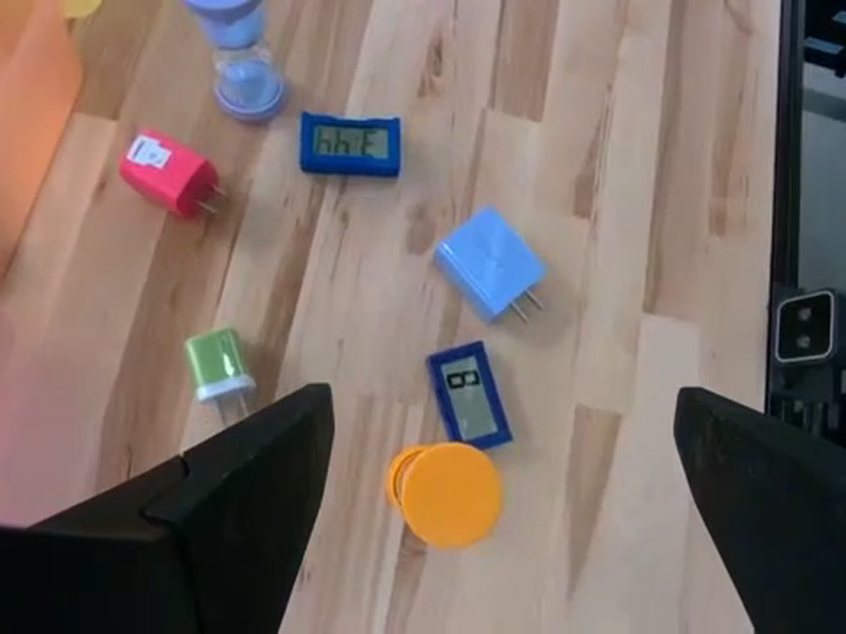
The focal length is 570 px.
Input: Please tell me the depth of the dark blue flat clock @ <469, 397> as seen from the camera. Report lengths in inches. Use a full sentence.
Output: The range from the camera to the dark blue flat clock @ <469, 397> is 13in.
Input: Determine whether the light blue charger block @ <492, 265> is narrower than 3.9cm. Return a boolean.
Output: False
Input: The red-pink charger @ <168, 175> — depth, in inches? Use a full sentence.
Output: The range from the camera to the red-pink charger @ <168, 175> is 12in.
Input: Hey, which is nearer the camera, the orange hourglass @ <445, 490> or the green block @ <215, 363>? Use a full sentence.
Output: Of the two, the orange hourglass @ <445, 490> and the green block @ <215, 363>, the one nearest the camera is the orange hourglass.
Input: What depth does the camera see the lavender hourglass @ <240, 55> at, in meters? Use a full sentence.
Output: The z-distance from the camera to the lavender hourglass @ <240, 55> is 0.31m.
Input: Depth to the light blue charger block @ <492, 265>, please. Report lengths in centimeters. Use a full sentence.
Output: From the lens, the light blue charger block @ <492, 265> is about 34cm away.
